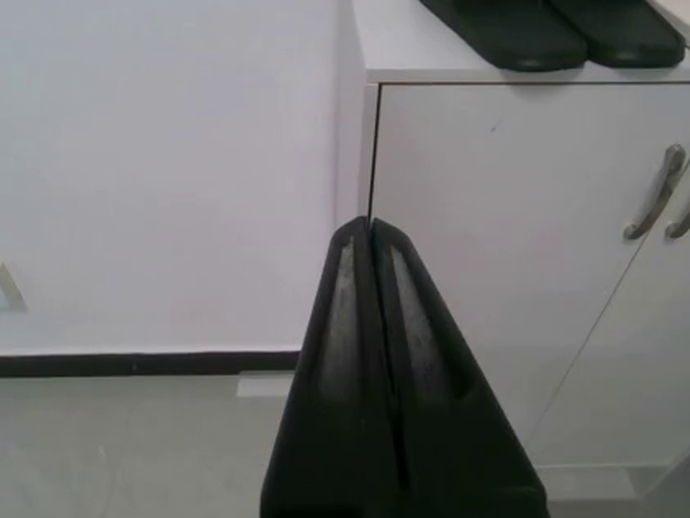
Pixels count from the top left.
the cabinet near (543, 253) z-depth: 0.525 m
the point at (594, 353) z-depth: 0.661 m
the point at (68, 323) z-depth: 1.014 m
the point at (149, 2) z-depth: 0.627 m
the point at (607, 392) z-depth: 0.732 m
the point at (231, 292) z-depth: 0.982 m
